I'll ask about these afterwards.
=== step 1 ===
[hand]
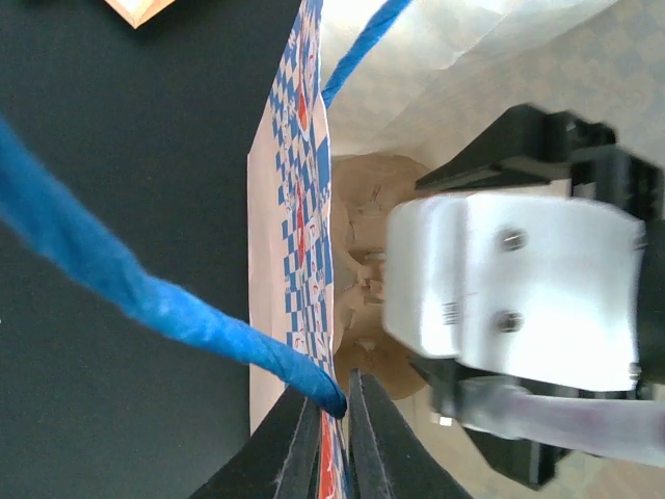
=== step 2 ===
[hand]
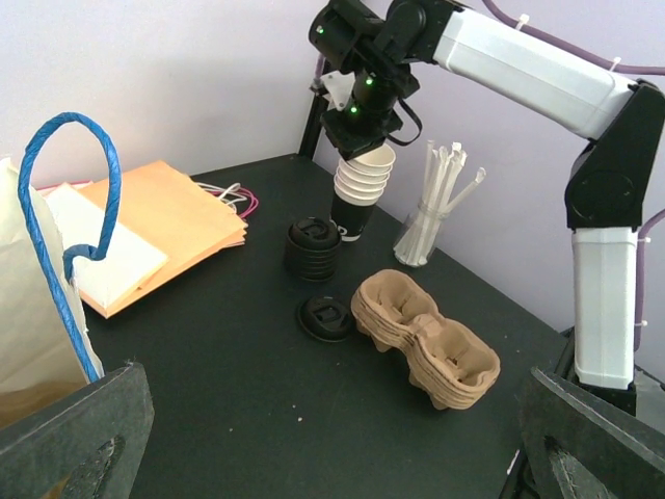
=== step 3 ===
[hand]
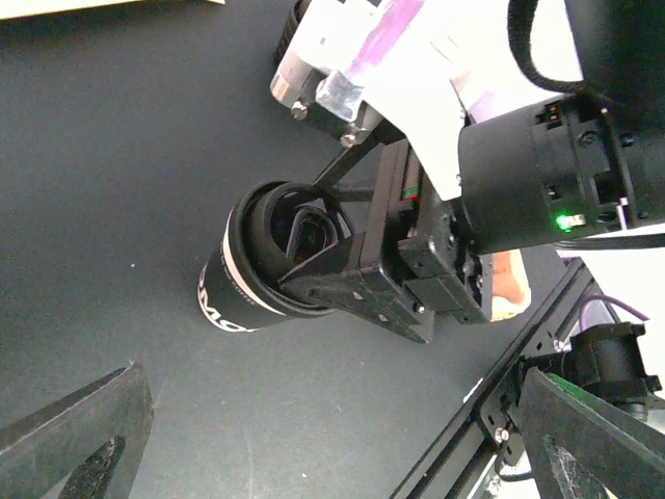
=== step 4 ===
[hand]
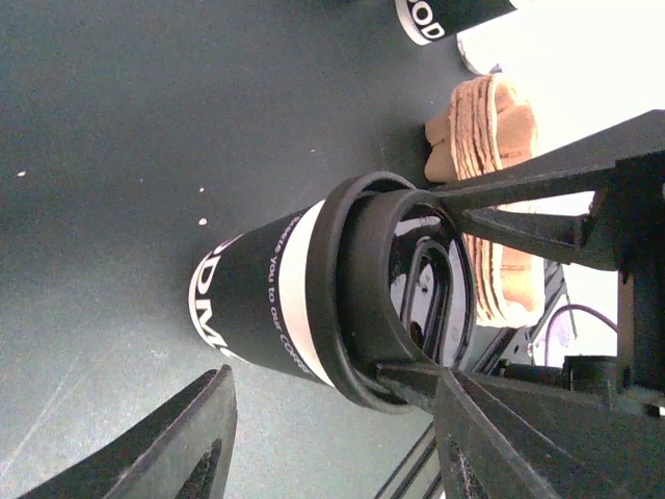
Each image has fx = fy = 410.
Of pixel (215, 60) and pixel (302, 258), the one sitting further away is pixel (215, 60).
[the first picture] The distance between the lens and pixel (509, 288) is 3.8 in.
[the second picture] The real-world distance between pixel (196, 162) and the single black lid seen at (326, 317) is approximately 17.2 in.
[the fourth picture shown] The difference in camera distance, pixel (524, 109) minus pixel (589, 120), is -7.0 in.
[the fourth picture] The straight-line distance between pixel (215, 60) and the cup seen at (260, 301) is 6.3 in.
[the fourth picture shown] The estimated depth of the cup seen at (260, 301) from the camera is 5.8 in.
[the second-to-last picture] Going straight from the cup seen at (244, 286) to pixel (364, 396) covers 7.4 in.
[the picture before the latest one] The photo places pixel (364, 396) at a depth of 14.3 in.
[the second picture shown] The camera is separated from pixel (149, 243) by 21.5 in.
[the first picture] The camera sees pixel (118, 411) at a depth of 12.8 in.
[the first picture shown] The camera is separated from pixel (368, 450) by 2.4 in.
